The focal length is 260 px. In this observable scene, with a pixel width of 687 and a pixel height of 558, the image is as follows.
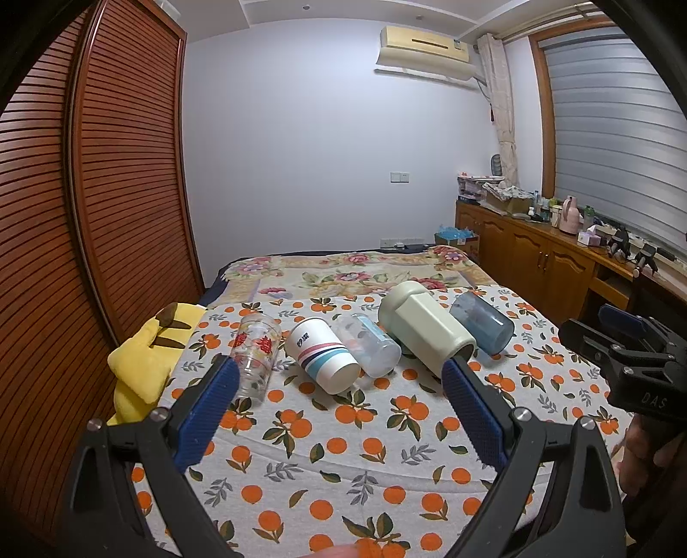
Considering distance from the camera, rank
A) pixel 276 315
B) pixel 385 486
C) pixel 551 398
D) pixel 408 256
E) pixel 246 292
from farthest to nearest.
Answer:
pixel 408 256
pixel 246 292
pixel 276 315
pixel 551 398
pixel 385 486

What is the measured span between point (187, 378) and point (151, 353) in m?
0.244

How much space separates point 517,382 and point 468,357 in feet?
0.299

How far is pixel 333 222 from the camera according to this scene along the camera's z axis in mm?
2239

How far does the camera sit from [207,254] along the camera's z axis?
2.173 metres

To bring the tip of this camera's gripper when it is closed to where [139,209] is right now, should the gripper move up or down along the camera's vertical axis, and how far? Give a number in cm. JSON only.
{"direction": "up", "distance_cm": 31.2}

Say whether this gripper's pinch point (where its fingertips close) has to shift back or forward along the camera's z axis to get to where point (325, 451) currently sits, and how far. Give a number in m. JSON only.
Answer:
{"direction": "forward", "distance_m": 0.101}

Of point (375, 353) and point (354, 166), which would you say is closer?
point (375, 353)

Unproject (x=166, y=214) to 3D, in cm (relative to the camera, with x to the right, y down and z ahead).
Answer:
(-76.3, -30.8, 93.4)

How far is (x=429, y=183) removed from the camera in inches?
86.43

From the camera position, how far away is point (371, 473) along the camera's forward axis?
0.207 meters

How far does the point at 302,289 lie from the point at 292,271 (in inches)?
8.01

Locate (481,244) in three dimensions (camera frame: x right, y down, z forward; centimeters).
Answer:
(115.7, -34.1, 195.2)

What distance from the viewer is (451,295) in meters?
0.530

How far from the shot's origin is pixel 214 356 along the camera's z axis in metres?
0.363

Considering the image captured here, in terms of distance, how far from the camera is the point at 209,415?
78 millimetres

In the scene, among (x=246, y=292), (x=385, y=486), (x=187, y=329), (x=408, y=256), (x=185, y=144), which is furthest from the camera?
(x=185, y=144)

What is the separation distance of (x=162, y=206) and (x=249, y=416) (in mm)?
1025

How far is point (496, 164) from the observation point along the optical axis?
203.6 cm

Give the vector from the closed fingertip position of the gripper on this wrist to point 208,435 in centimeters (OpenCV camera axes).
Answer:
(-4.8, 1.9, -5.6)

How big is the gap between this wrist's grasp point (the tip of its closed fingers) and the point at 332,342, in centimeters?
18.6

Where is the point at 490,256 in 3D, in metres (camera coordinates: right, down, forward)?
(1.178, -0.227, 1.847)

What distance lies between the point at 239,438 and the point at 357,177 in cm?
216.7

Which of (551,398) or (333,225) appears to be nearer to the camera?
(551,398)

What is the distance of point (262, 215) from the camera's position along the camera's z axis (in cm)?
211.3

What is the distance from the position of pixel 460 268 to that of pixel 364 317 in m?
1.119
